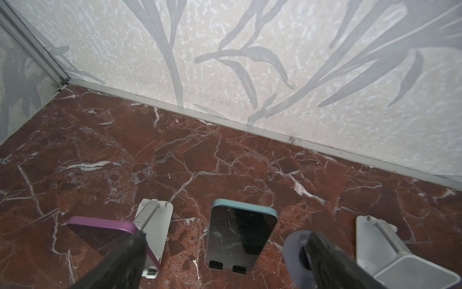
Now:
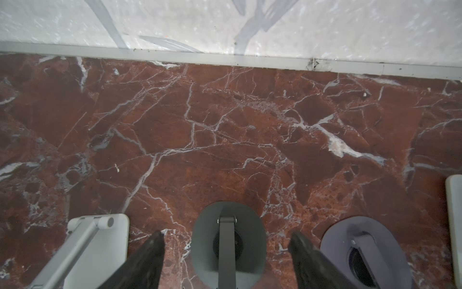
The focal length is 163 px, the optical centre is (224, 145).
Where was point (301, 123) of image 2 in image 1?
[280, 172]
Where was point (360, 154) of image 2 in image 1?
[311, 195]
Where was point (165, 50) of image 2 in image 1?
[205, 113]
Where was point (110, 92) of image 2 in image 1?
[171, 131]
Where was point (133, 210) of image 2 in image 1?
[175, 203]
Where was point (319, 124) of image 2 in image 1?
[290, 174]
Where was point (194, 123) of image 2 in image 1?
[219, 159]
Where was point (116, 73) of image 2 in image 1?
[176, 121]
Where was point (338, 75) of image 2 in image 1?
[303, 149]
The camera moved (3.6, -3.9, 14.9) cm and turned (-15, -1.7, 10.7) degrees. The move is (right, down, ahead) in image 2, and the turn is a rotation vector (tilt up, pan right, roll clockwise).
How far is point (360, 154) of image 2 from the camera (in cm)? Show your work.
Same point in image 1: (311, 195)
Lens distortion: small
With the camera's turn undone = (311, 195) rotated by (15, 1.7, -10.7) degrees = (318, 135)
Shift in x = 318 - 360 = -42 px
Pixels from centre = 318 - 224 = 94 px
Depth = (focal length * move right - pixels from centre * move ahead) / shift = (163 * 3.6 - 94 * 14.9) / (-42) = (586.8 - 1400.6) / (-42) = -813.8 / (-42) = 19.4 cm
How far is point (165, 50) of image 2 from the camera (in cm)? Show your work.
Same point in image 1: (205, 113)
Lens distortion: small, but non-square pixels can throw off triangulation
Depth by eye ≈ 26.7 cm
